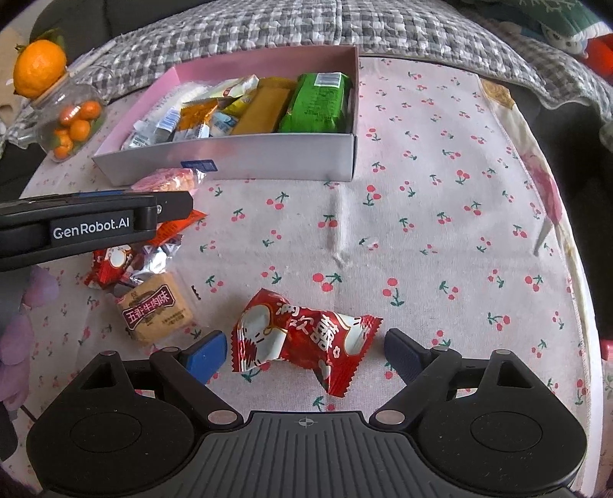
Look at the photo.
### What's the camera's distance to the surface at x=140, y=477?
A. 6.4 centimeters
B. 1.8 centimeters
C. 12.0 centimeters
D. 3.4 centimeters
D

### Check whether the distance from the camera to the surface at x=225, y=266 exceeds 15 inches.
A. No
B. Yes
A

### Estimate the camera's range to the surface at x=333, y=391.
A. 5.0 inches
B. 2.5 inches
A

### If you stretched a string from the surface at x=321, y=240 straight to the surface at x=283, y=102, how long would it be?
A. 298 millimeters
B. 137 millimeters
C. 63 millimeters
B

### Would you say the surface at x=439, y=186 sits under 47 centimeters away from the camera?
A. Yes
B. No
A

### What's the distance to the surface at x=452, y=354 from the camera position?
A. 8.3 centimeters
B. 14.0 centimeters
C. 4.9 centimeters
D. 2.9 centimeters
A

